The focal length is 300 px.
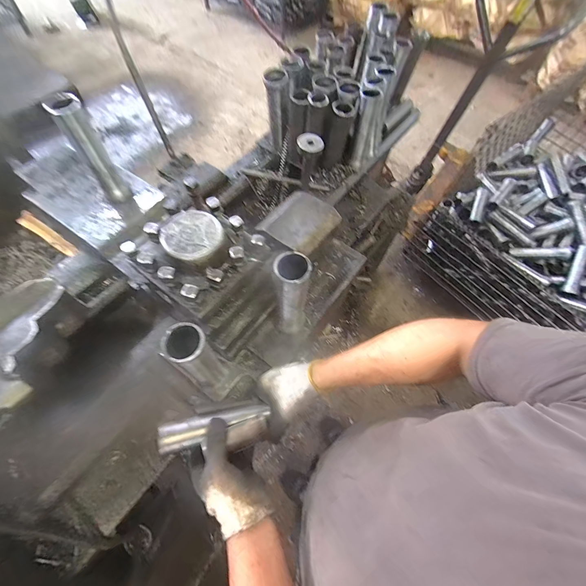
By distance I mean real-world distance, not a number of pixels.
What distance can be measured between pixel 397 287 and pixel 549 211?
71.6cm

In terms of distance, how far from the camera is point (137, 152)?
6.534ft

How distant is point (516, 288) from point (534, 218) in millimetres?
300

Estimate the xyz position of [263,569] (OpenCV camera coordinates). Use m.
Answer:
(-0.033, 0.309, 0.336)

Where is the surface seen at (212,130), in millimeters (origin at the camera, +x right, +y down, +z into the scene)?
(-570, -1150, 2131)

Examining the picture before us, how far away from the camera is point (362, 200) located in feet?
2.84

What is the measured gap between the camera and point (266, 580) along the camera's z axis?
1.084ft

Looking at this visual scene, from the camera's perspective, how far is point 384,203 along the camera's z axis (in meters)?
0.89

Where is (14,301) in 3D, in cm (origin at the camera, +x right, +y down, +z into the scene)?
(-37.5, 1.2, 40.6)

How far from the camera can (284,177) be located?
0.79 meters

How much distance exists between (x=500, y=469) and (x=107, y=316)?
733mm

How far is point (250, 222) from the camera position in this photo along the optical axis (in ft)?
2.72

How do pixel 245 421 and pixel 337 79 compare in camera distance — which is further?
pixel 337 79

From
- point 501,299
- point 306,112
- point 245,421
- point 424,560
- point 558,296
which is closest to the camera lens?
point 424,560

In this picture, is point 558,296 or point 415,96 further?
point 415,96

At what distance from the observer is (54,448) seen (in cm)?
46.6

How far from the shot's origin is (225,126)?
2.13 metres

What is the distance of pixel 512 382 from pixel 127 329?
0.69m

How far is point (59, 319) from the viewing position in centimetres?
43.2

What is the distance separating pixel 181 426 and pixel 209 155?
202.1 cm

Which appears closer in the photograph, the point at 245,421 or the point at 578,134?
the point at 245,421

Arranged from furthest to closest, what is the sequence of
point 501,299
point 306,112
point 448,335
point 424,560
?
point 501,299, point 306,112, point 448,335, point 424,560

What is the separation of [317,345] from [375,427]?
1080mm
